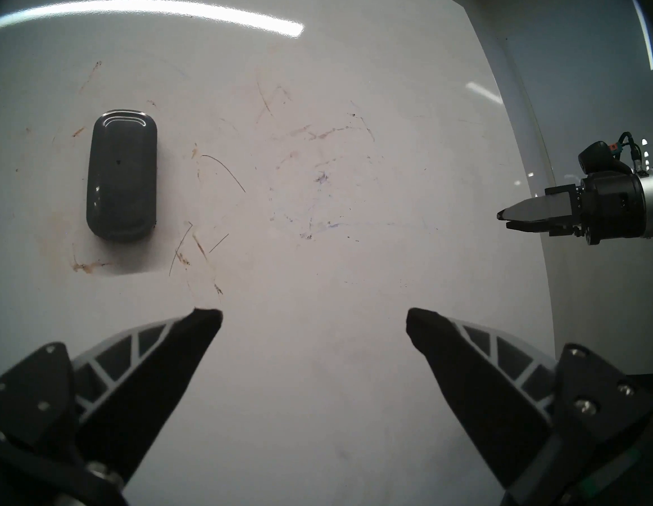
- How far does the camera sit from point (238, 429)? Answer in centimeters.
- Estimated at 26.8 centimeters.
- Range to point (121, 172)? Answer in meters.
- Its depth is about 0.217 meters.
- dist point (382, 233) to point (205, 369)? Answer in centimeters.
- My estimate is 28.1 centimeters.
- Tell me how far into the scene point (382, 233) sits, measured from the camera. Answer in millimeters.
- That's 391 millimeters.
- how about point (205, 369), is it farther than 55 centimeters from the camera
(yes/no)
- No
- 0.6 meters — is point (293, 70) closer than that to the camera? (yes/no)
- Yes
